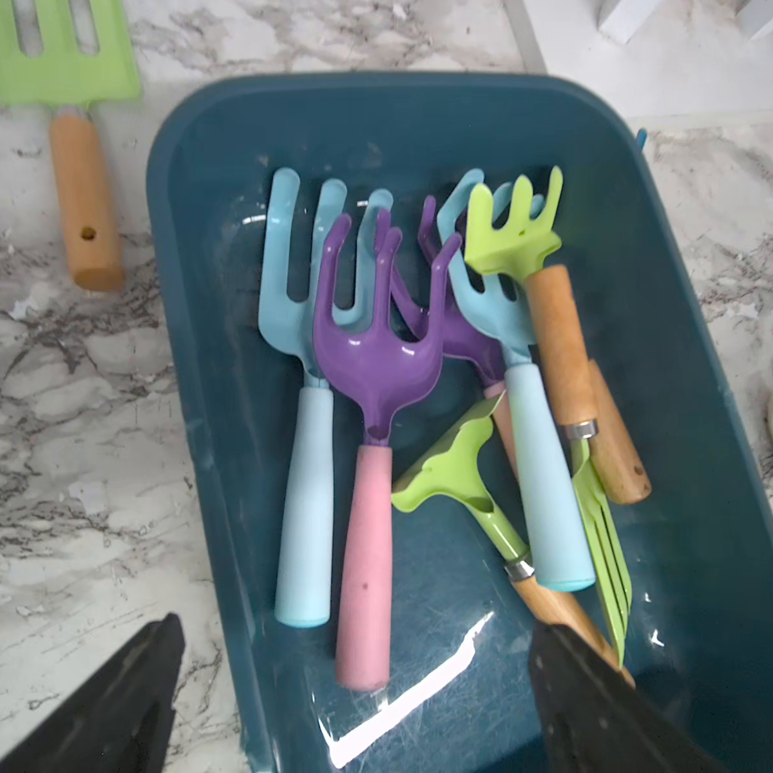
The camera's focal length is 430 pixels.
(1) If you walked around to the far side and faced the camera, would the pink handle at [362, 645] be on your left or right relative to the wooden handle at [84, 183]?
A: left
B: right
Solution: A
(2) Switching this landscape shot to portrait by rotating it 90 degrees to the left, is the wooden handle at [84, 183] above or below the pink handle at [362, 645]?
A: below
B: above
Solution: A
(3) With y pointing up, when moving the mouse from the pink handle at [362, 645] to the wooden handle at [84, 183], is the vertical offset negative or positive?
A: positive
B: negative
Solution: A
